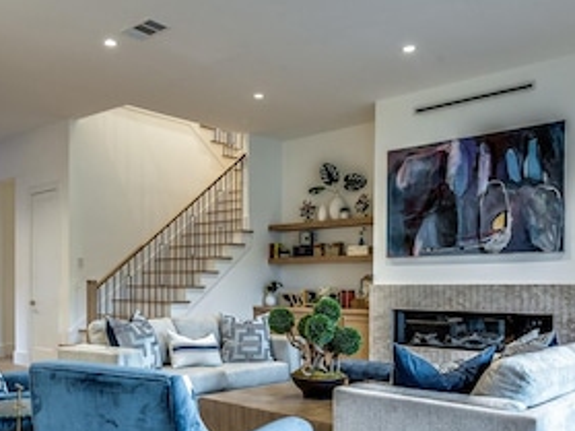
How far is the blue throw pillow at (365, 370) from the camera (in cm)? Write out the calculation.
Edges: (340, 368), (392, 368)
Physical span ≈ 36.6 cm
Span in the image = 392 - 340 = 52 px
Focal length ≈ 600 px
Distance from the camera = focal length × physical span / span in the image = 600 × 36.6 / 52 = 422.3 cm
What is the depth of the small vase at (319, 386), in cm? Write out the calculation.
Edges: (291, 377), (347, 382)
Physical span ≈ 35.4 cm
Span in the image = √((347 - 291)² + (382 - 377)²) = 56 px
Distance from the camera = focal length × physical span / span in the image = 600 × 35.4 / 56 = 379.3 cm
